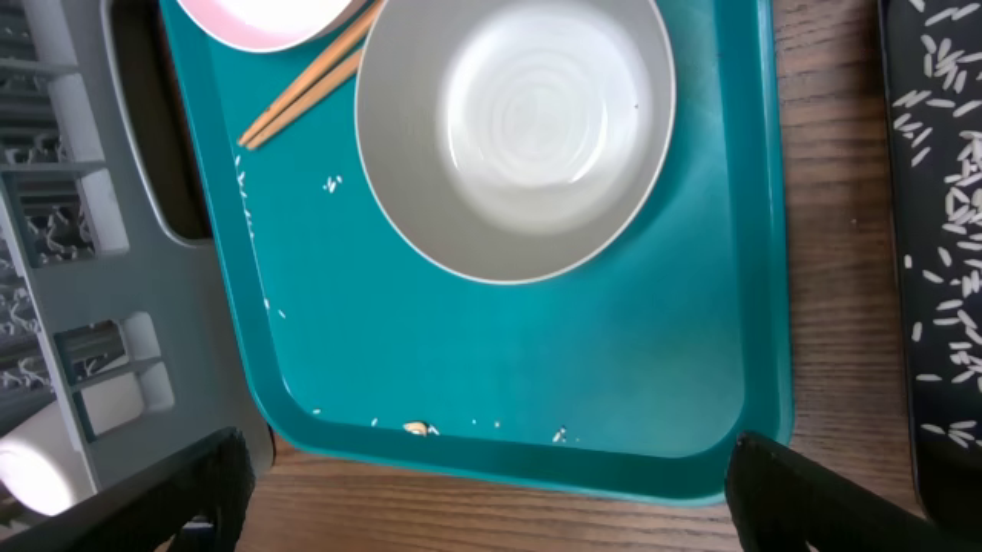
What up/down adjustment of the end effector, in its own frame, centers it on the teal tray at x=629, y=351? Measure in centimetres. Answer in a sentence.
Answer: The up/down offset of the teal tray at x=629, y=351 from the tool axis, in the gripper's frame, is 4.9cm down.
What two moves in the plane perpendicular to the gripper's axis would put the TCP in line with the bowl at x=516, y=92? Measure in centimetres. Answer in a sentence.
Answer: The alignment correction needed for the bowl at x=516, y=92 in gripper coordinates is 1.2cm right and 5.4cm up.
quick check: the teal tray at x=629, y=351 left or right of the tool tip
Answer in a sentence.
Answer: The teal tray at x=629, y=351 is positioned to the gripper's right.
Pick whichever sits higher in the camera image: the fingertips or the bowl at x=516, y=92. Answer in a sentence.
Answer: In the camera image, the bowl at x=516, y=92 appears higher than the fingertips.
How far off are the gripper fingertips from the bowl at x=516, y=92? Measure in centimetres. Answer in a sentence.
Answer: The separation between the fingertips and the bowl at x=516, y=92 measures 16.3cm.
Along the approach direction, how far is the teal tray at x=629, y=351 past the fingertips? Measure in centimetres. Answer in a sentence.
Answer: The forward offset of the teal tray at x=629, y=351 from the gripper's fingertips along the tool axis is 11.1cm.
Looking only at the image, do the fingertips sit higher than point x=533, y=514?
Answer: Yes.
